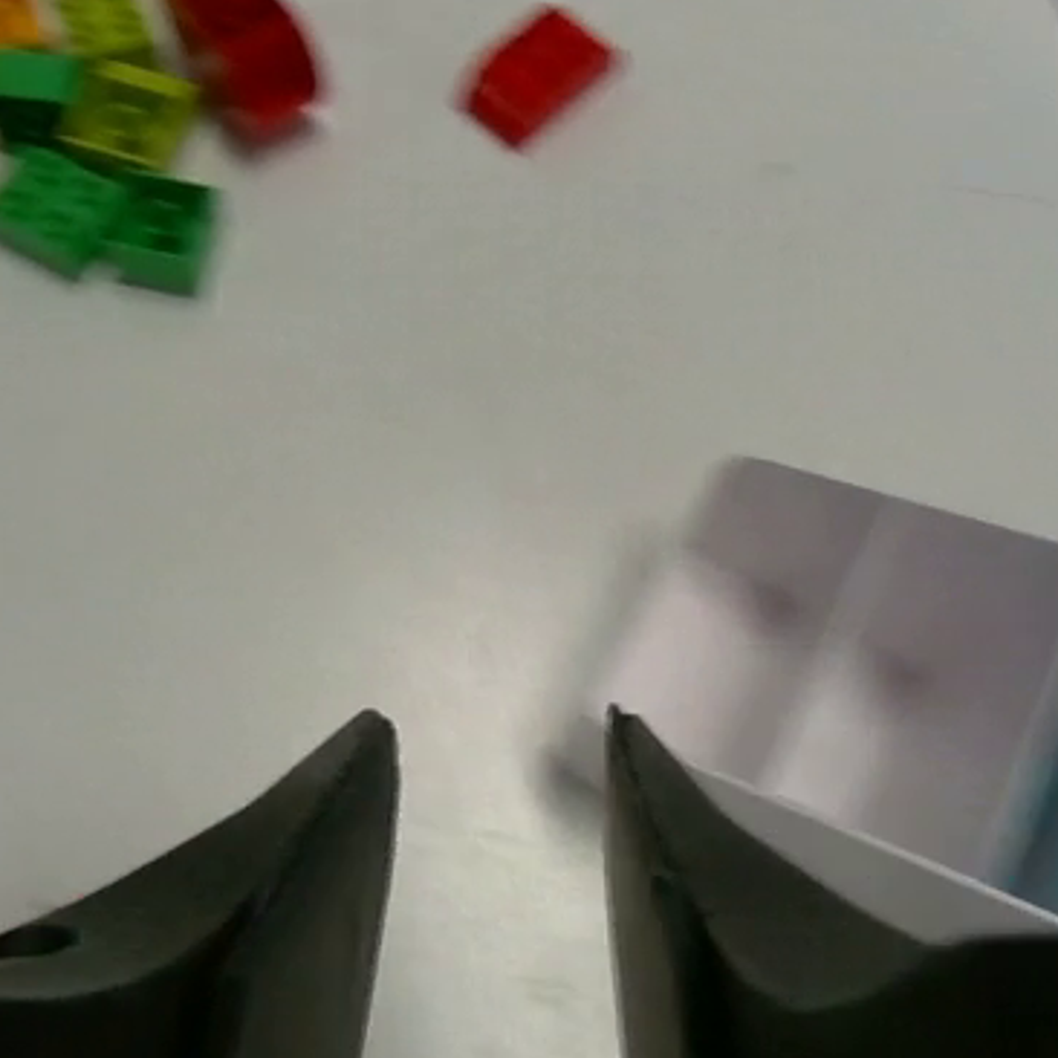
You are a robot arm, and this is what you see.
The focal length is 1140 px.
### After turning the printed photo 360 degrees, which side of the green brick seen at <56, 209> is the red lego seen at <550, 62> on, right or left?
Right.

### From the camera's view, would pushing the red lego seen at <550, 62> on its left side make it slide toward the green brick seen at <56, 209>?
No.

